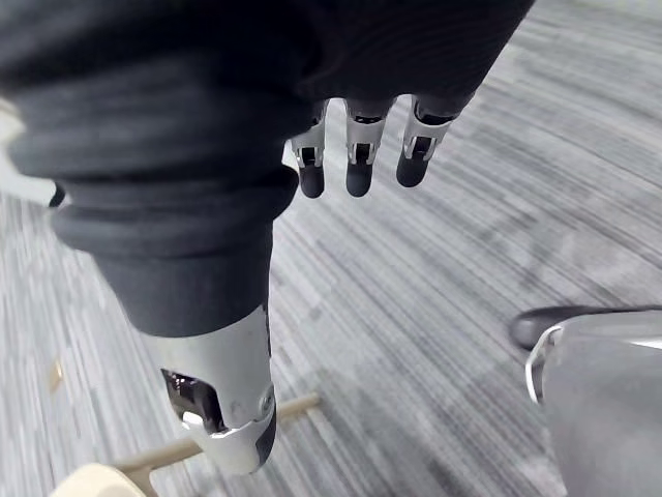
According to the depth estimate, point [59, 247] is 143.6 centimeters from the camera.
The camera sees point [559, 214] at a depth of 50.9 centimeters.
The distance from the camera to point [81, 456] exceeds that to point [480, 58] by 92.5 centimeters.
